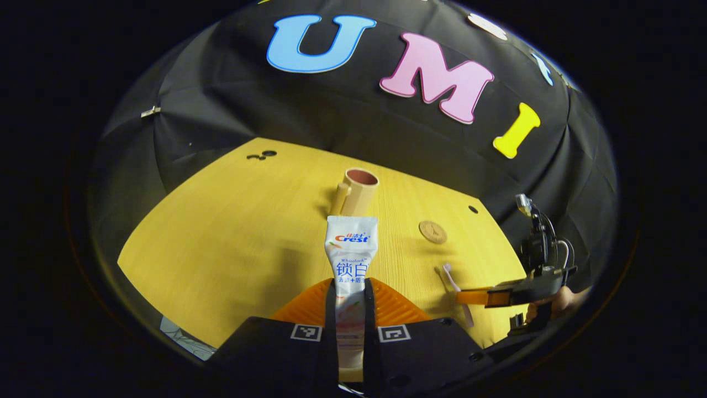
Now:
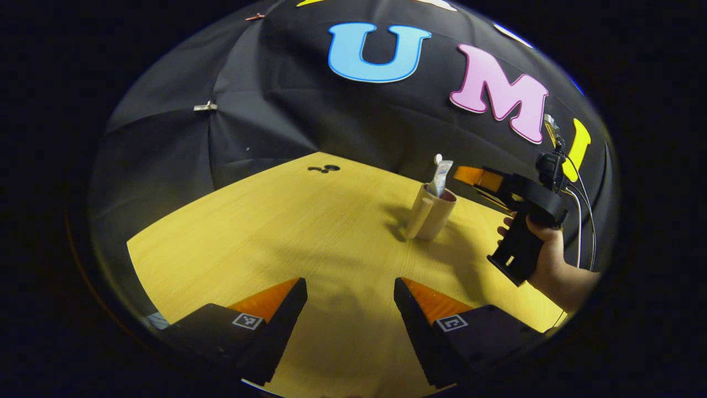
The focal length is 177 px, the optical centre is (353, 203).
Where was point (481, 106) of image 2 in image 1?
[411, 90]
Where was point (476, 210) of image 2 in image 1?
[406, 182]
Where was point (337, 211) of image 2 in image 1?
[273, 199]
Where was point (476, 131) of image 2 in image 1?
[404, 113]
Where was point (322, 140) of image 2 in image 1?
[260, 127]
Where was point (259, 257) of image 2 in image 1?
[216, 251]
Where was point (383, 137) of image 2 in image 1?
[315, 122]
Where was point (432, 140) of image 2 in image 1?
[362, 122]
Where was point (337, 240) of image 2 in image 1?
[275, 225]
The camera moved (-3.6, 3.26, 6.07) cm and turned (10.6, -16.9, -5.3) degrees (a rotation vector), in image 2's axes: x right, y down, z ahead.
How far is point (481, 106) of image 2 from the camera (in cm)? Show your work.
In image 1: (411, 90)
Lens distortion: too large to triangulate
Depth by eye: about 33.0 cm
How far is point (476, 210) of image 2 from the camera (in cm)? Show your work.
In image 1: (406, 182)
Lens distortion: too large to triangulate
Depth by eye: about 48.1 cm
